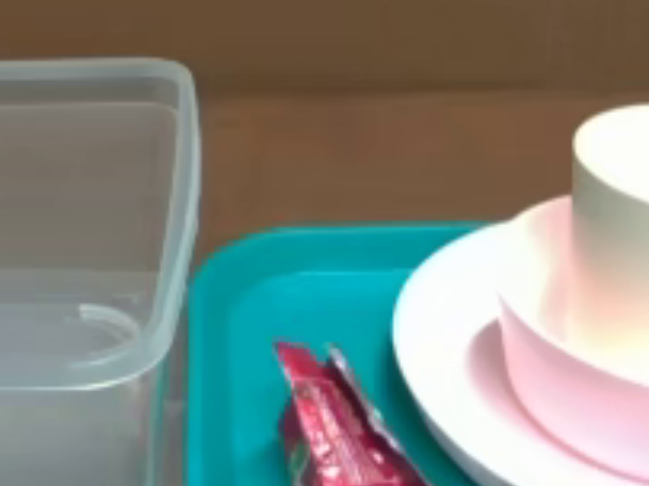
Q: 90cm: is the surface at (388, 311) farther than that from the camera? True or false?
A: false
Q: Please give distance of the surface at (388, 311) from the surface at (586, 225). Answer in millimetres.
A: 108mm
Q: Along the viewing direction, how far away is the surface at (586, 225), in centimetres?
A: 32.9cm
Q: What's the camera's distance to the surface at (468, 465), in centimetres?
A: 31.9cm
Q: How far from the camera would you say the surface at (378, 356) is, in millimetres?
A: 392mm
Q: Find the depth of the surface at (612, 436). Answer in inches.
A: 12.5in
